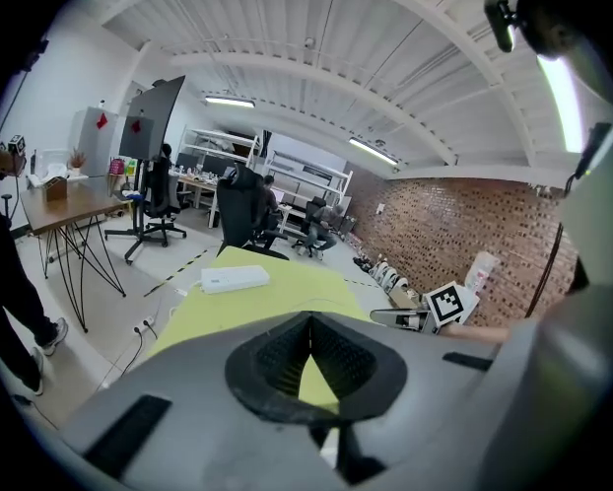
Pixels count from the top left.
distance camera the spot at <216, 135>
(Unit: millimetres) 2754
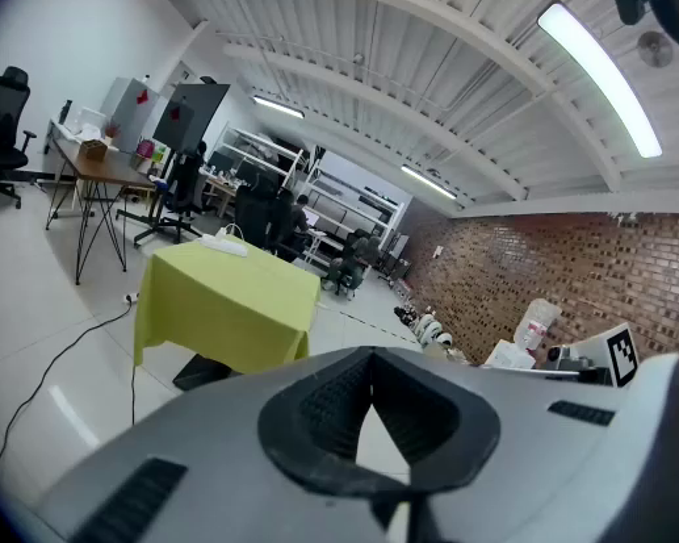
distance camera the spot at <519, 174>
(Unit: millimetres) 1904
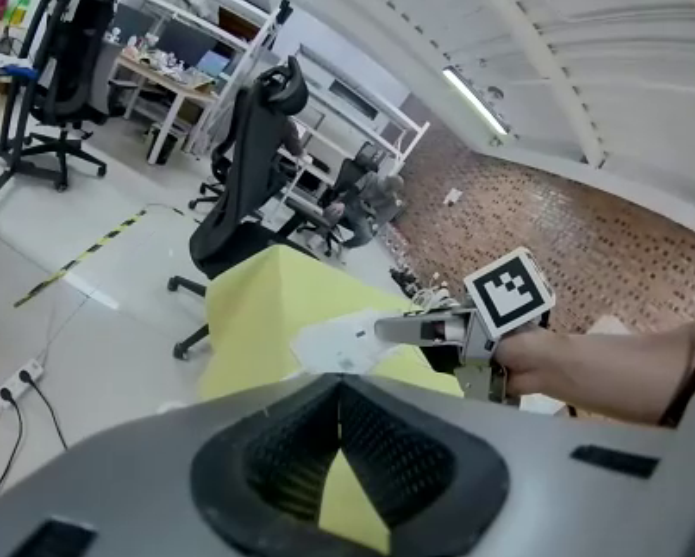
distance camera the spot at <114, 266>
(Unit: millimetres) 966
